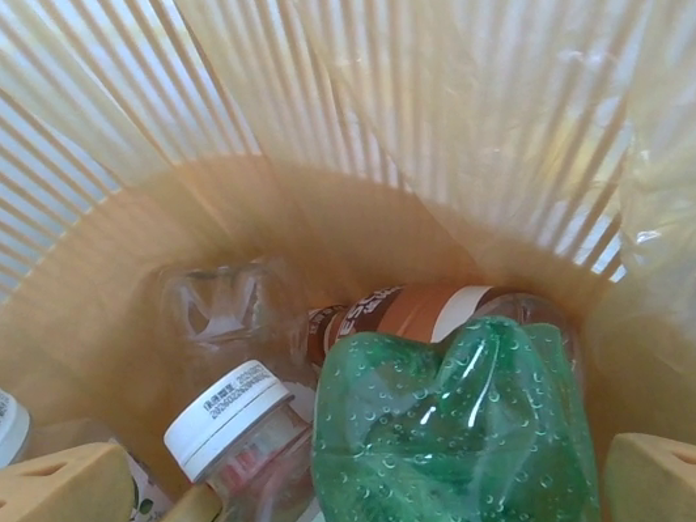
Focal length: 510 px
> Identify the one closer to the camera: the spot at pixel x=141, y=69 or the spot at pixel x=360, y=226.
spot at pixel x=141, y=69
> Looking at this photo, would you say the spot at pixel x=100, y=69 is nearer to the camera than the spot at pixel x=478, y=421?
no
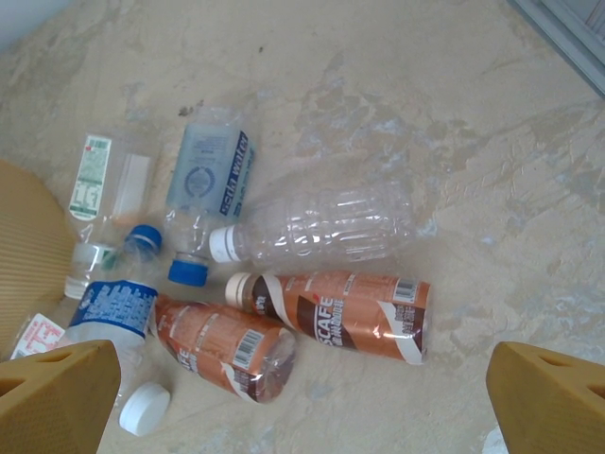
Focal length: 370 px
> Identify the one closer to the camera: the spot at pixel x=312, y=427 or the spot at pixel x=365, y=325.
spot at pixel x=365, y=325
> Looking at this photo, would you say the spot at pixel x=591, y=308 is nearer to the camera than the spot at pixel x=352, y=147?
yes
